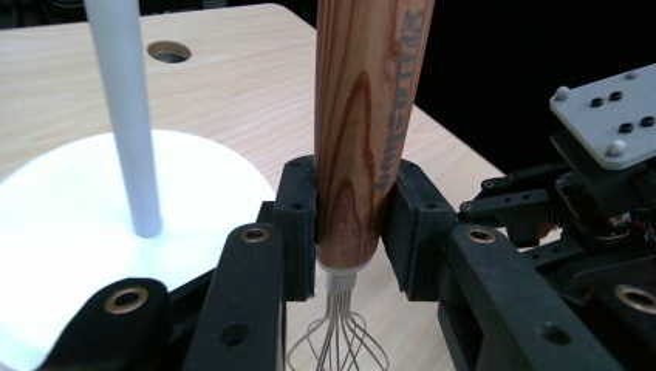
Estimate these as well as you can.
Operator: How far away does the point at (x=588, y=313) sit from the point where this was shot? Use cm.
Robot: 6.3
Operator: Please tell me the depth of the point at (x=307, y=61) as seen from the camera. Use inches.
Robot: 19.2
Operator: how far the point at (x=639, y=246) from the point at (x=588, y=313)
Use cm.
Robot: 13.8
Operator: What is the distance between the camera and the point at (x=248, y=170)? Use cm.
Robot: 30.8
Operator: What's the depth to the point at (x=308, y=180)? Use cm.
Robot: 9.7
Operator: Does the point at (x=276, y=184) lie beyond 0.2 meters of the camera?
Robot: yes
